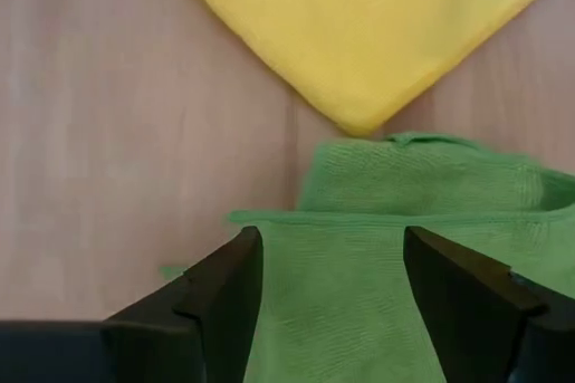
(1) In the frame, are the jaws right or left of the yellow towel at (361, 40)?
Solution: Left.
(2) in the photo, does the green towel at (342, 332) have to go down or up to get to the yellow towel at (361, 40)?
Solution: Up.
